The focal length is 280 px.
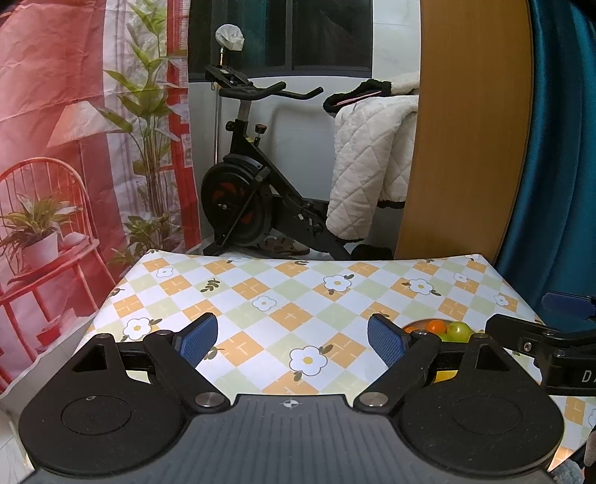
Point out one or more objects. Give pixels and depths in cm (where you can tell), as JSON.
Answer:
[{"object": "quilted white blanket", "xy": [373, 168], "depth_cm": 82.9}, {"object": "table", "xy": [298, 283], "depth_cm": 55.4}, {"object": "wooden panel", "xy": [466, 149], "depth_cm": 56.9}, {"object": "green apple", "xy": [459, 330], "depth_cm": 36.5}, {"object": "printed red backdrop", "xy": [75, 149], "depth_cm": 62.0}, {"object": "teal curtain", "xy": [559, 149]}]

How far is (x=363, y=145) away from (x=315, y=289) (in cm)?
52.8

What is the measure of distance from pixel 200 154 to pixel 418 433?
1.669m

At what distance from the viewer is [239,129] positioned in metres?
1.206

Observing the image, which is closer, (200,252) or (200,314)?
(200,314)

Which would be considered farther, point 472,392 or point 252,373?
point 252,373

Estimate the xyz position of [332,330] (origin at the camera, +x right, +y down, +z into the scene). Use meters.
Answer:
(0.067, 0.129, 0.443)

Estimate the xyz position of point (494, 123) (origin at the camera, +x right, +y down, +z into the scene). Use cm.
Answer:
(50.1, -31.8, 49.8)

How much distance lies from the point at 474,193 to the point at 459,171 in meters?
0.072

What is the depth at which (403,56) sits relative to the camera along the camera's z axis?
94.4cm

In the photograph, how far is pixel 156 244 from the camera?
3.411 ft

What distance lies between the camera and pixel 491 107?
483 mm

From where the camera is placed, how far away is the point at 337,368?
1.239 feet

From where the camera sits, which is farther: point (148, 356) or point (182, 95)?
point (182, 95)

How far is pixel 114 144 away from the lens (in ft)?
2.450

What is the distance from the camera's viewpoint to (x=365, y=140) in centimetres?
81.2

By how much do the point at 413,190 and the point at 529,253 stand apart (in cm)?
38.3

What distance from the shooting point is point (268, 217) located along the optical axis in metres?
1.354
